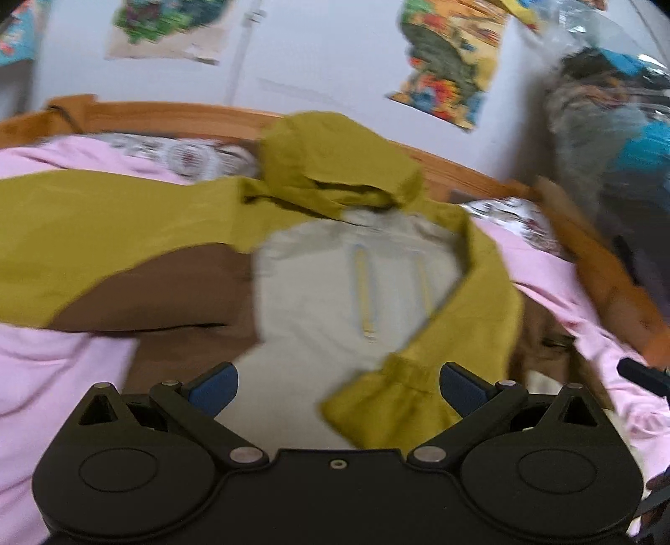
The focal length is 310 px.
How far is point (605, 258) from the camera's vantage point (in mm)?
475

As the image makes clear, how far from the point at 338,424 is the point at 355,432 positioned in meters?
0.02

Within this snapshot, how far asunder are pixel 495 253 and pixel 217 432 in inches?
19.69

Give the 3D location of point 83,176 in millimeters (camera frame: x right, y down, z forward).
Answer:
(-268, -119, 233)

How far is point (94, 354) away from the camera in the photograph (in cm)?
20.5

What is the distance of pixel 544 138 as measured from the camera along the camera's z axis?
0.66 meters

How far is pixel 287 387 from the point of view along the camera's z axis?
26.8cm

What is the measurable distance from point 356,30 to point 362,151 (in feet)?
0.93

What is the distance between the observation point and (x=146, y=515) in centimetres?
3.7

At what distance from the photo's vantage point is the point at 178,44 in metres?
0.40

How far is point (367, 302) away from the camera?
1.309 feet

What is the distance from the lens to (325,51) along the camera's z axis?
1.586ft

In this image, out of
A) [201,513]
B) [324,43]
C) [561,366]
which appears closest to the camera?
[201,513]

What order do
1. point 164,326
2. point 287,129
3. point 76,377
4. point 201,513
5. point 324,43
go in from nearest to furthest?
point 201,513 < point 76,377 < point 164,326 < point 287,129 < point 324,43

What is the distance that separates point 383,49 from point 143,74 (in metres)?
0.48

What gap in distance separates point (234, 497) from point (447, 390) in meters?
0.10

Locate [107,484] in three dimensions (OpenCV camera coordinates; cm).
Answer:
(-4.6, 3.9, 4.1)

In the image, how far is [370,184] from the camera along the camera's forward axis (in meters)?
0.49

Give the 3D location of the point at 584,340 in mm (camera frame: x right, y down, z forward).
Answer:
(409, 83, 396)

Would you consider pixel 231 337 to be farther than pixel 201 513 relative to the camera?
Yes

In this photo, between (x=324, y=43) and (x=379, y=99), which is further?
(x=379, y=99)

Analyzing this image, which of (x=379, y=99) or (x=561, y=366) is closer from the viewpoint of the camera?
(x=561, y=366)

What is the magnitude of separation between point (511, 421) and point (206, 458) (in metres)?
0.08
